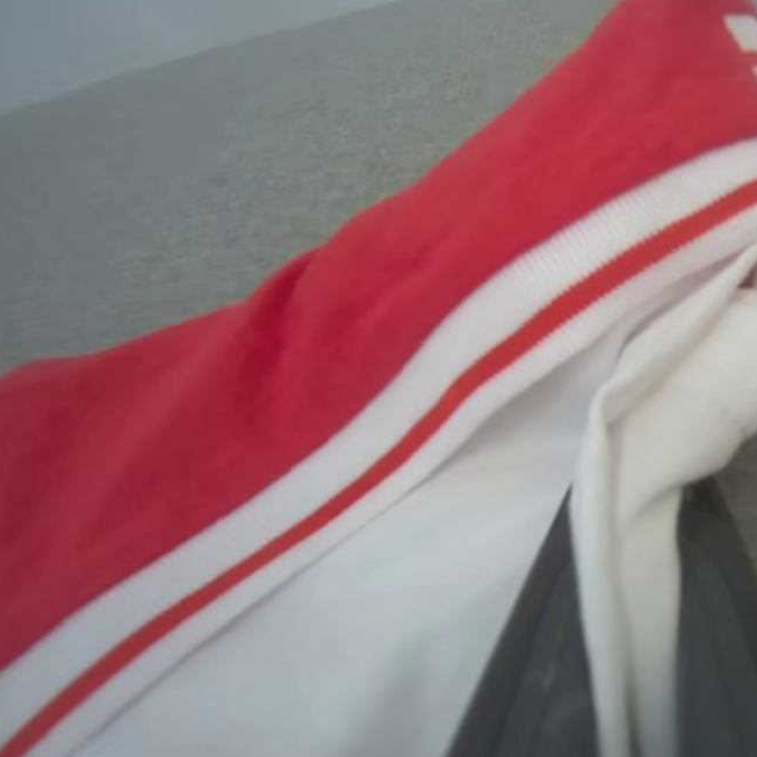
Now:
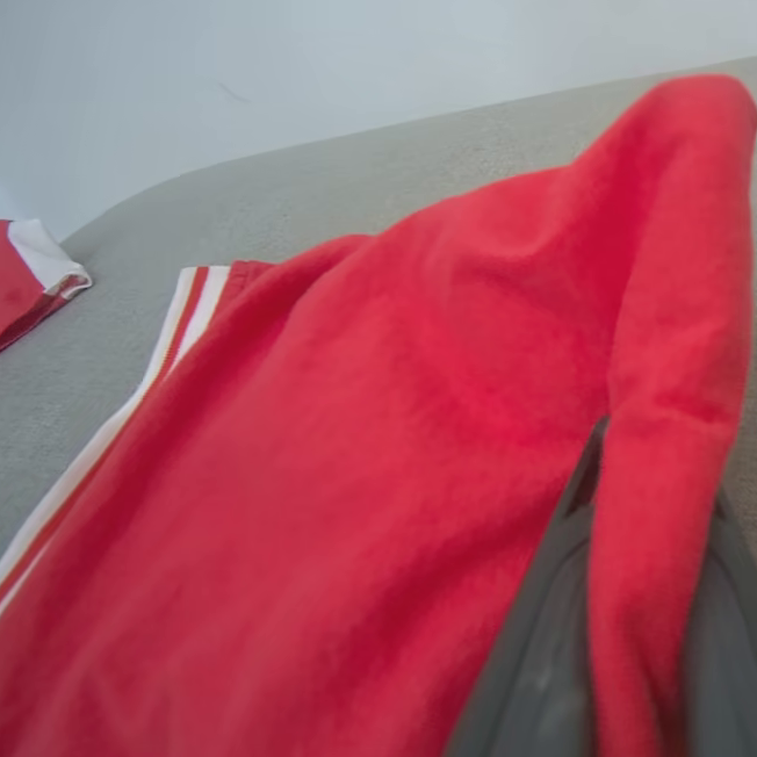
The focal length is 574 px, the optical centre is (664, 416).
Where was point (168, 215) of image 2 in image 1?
out of view
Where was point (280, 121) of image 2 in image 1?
out of view
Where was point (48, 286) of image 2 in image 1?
out of view
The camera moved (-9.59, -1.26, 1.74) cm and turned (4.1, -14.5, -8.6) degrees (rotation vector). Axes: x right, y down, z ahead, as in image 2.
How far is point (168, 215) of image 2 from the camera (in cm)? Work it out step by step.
Same point in image 1: out of view, so can't triangulate
Estimated depth ≈ 34.3 cm
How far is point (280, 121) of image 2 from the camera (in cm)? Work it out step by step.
Same point in image 1: out of view, so can't triangulate
Estimated depth ≈ 59.9 cm
